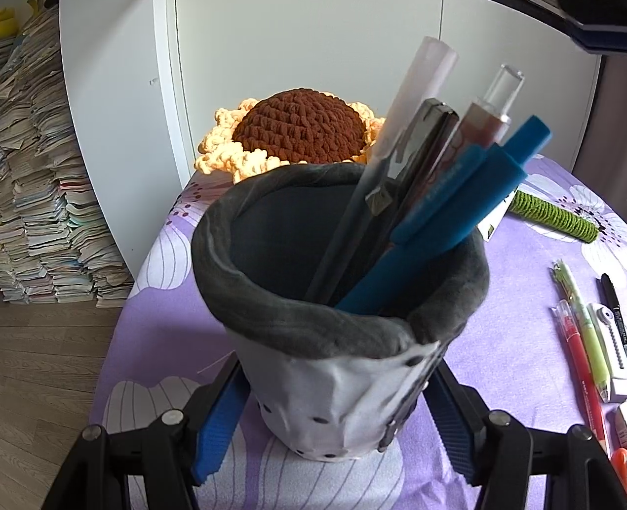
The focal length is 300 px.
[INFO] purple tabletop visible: Yes.
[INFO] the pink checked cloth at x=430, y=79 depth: Not in frame.
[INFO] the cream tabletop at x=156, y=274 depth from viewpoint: Can't see any cream tabletop.
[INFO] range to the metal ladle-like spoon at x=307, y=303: Not in frame.
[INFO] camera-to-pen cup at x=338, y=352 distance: 47 mm.
